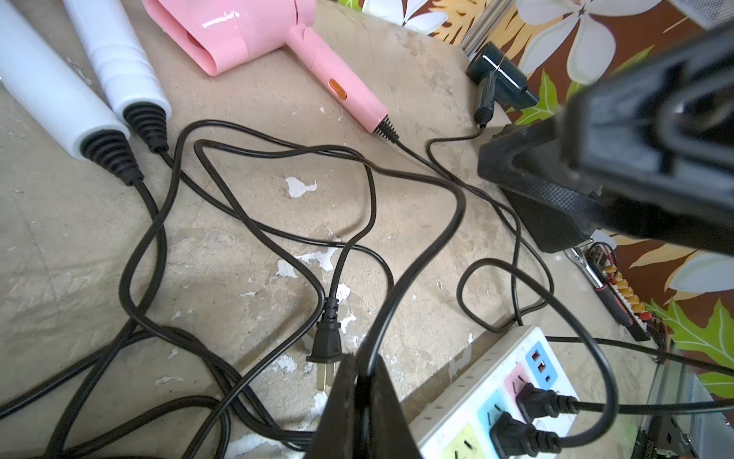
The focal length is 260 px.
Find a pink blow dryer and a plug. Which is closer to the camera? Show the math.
Pink blow dryer: at (225, 32), depth ~ 21.8 cm
Plug: at (327, 354), depth ~ 16.6 cm
Depths: 16.6 < 21.8
Closer to the camera: plug
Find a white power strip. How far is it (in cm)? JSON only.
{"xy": [449, 431], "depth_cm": 17.6}
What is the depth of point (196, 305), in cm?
16.4
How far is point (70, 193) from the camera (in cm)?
15.8
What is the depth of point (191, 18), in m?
0.205
